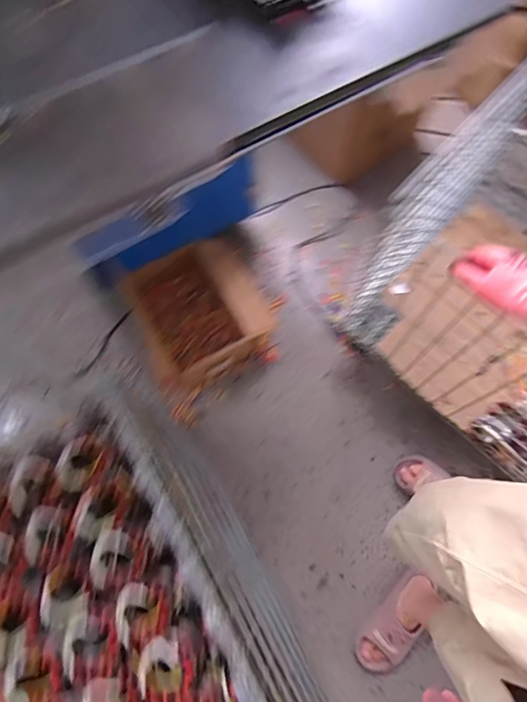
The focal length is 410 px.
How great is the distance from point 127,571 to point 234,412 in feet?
1.76

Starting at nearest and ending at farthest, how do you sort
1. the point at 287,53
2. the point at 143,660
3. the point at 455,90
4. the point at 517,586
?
the point at 517,586
the point at 287,53
the point at 143,660
the point at 455,90

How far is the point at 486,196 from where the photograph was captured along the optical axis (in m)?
1.23

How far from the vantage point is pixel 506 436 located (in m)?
0.92

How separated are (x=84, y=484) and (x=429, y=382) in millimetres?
814

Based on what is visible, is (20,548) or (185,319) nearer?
(20,548)

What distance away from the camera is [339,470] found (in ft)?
3.70

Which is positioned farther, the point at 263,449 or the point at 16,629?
the point at 263,449

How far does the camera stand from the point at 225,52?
1.735ft

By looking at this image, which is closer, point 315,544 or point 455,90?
point 315,544

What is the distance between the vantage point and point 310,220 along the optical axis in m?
1.37

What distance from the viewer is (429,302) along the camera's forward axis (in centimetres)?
117.4

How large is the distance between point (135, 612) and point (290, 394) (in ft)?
2.17

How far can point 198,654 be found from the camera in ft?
2.16

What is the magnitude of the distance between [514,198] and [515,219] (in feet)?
0.24

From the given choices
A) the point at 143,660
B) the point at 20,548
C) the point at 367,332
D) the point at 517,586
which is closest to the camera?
the point at 517,586

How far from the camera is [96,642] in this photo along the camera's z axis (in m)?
0.65

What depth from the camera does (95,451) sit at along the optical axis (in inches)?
29.61

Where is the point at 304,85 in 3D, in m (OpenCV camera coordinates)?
(0.052, -0.341, 0.529)

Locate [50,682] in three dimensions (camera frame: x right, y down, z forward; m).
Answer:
(-0.324, 0.506, 0.629)

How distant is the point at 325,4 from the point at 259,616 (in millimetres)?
954

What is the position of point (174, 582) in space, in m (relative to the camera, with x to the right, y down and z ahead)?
(-0.153, 0.400, 0.713)

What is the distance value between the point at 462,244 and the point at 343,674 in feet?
3.77
